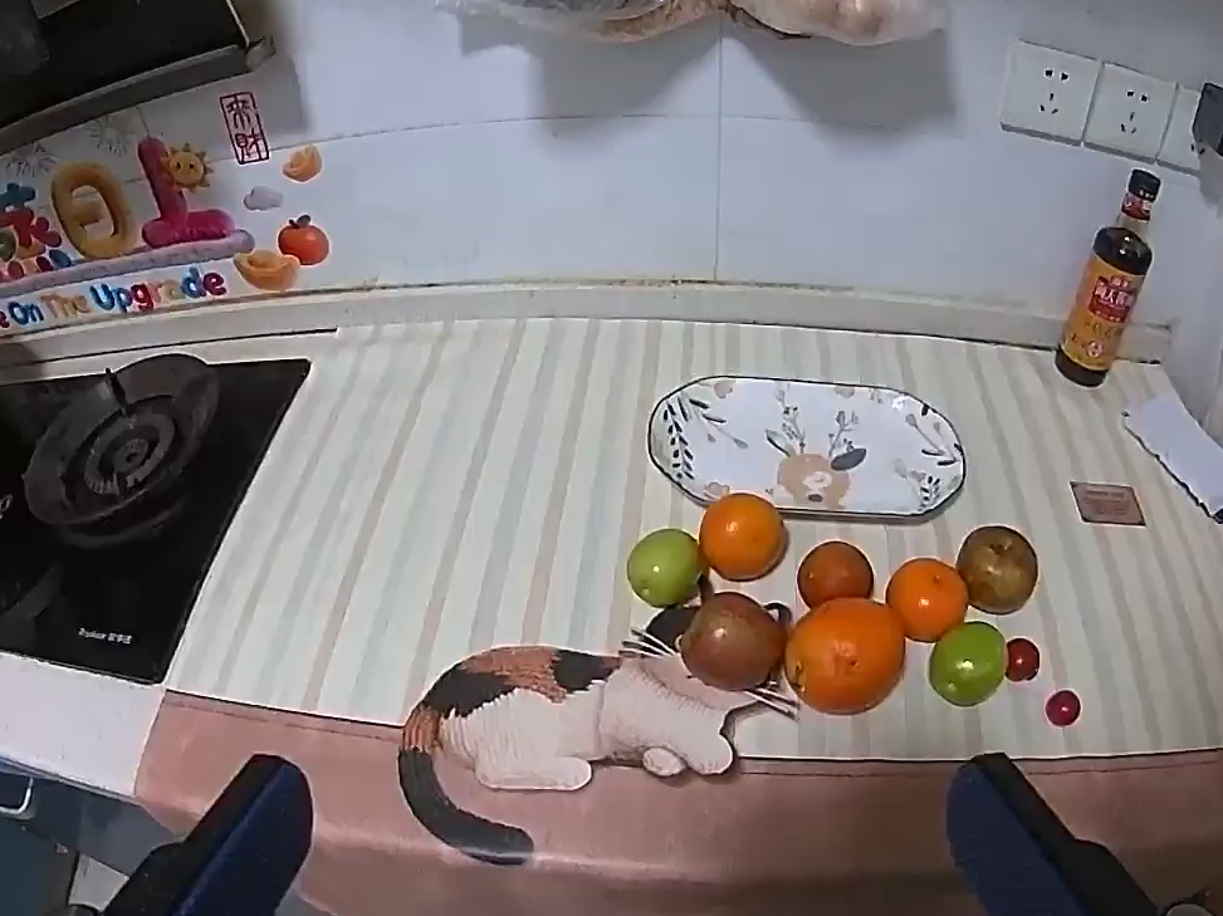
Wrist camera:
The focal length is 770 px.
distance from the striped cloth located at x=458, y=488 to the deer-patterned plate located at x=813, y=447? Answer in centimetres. 31.2 centimetres.
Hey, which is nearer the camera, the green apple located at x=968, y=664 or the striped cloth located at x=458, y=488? The green apple.
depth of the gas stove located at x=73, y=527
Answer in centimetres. 62.7 centimetres.
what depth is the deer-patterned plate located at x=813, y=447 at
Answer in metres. 0.662 metres.
